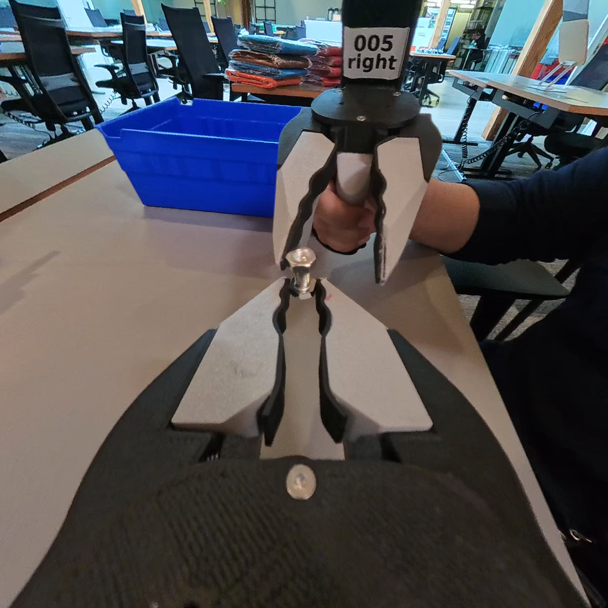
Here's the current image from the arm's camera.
How much farther away does the blue bin near x=204, y=171 sit than the point at x=225, y=456 in centimeters? Just the number.
27.3
In this image, which is closer: the point at x=545, y=90 or the bright silver bolt near x=300, y=279?
bright silver bolt near x=300, y=279
Determine whether the shiny hex nut near x=301, y=258 is located at a distance greater than 20cm from the camera.
No.
From the camera's point of view, is the point at x=382, y=158 or the point at x=29, y=338 farther away?
point at x=29, y=338
Depth to the point at x=83, y=471, please. I need it in centimeters. Just the number.
15.7
Tell me the distance from the camera to the point at x=241, y=243. I need it in centimeters. Just the number.
33.0
camera to the point at x=428, y=296 distance pls
I need it in centimeters. Just the number.
27.7
